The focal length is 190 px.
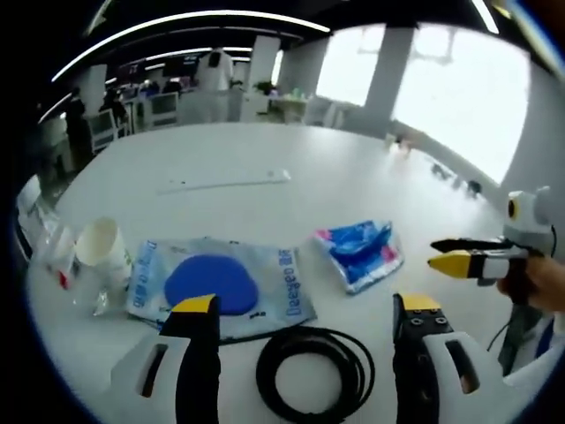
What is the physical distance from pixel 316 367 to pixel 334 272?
13.1 centimetres

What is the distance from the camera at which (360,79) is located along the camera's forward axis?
95.34 inches

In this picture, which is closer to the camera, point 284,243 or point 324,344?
point 324,344

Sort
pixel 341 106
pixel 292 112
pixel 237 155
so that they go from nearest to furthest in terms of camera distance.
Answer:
pixel 237 155, pixel 341 106, pixel 292 112

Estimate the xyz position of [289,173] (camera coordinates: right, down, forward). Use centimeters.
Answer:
(-2.8, -10.6, 44.6)

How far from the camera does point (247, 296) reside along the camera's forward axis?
18.4cm

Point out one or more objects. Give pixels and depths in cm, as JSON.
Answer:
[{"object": "white table", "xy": [265, 160], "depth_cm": 48.1}]

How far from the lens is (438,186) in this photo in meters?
0.682

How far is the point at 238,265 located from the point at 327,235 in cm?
14.3

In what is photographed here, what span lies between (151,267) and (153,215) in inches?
5.14

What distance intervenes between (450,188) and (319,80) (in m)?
3.934

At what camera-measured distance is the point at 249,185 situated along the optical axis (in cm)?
37.0

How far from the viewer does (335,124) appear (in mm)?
2541

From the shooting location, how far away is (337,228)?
0.318 m

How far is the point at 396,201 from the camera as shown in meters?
0.450

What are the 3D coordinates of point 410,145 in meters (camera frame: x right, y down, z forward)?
(0.678, -0.445, 0.954)

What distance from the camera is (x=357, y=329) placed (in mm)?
185

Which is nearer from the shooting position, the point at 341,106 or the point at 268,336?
the point at 268,336
